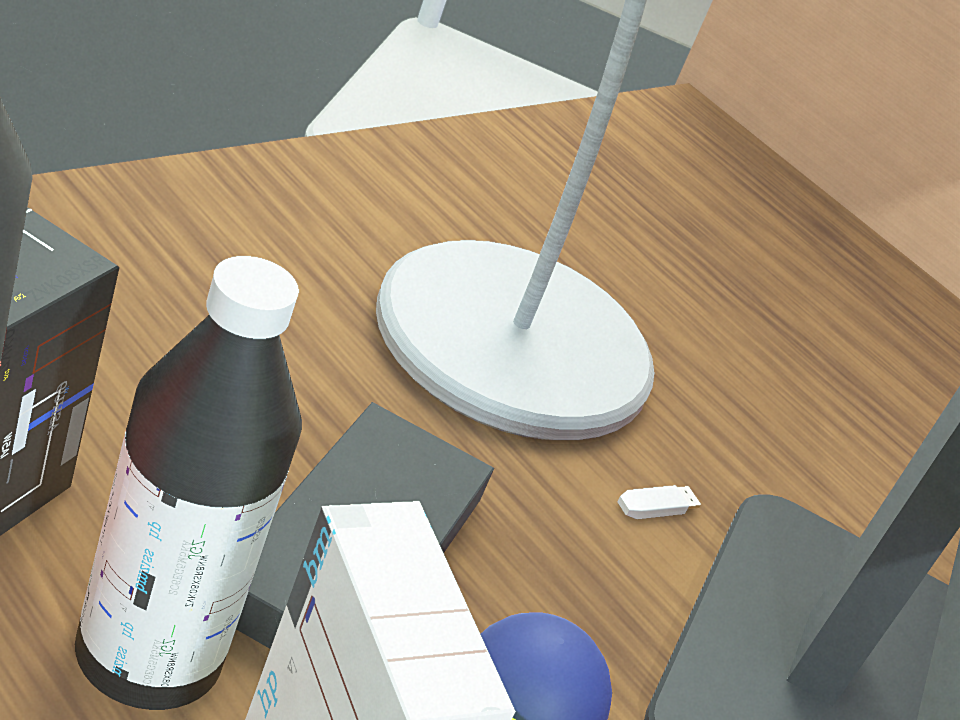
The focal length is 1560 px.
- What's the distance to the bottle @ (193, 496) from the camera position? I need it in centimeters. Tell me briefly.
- Looks like 56.4 centimeters.
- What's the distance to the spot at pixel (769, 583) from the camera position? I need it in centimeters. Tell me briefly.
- Looks like 80.7 centimeters.
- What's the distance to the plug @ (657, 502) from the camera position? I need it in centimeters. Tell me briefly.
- Looks like 83.3 centimeters.
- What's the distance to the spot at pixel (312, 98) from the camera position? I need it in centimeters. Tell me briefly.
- Looks like 272.8 centimeters.
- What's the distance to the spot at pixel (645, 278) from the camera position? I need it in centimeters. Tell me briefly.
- Looks like 102.1 centimeters.
